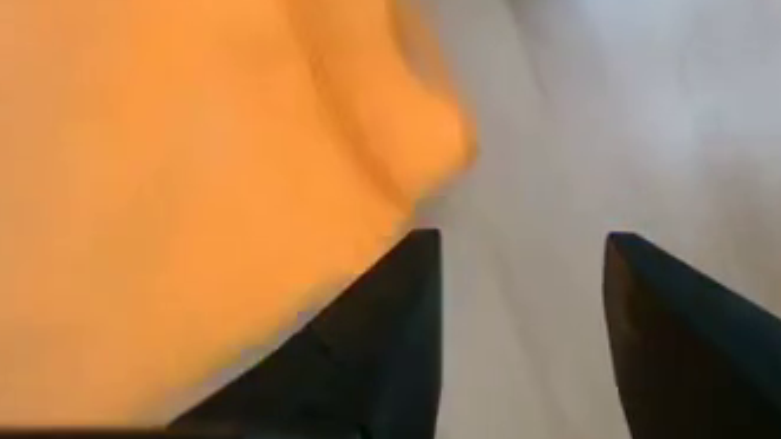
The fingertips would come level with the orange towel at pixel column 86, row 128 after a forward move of 50 millimetres.
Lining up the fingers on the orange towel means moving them 88 millimetres left and 2 millimetres up.
